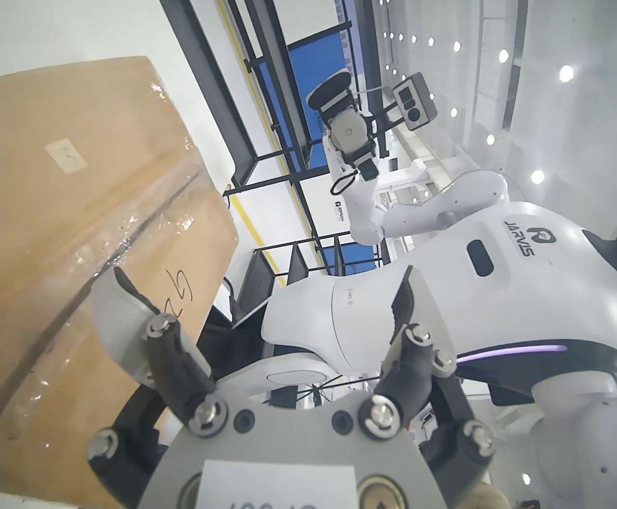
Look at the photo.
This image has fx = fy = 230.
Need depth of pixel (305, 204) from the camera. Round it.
3.7 metres
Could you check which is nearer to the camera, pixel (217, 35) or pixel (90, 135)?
pixel (90, 135)
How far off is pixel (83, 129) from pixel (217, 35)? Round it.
2.8 metres
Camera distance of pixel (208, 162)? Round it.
0.6 metres
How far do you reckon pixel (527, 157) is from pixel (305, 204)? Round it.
4.1 metres
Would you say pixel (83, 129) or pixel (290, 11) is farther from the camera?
pixel (290, 11)
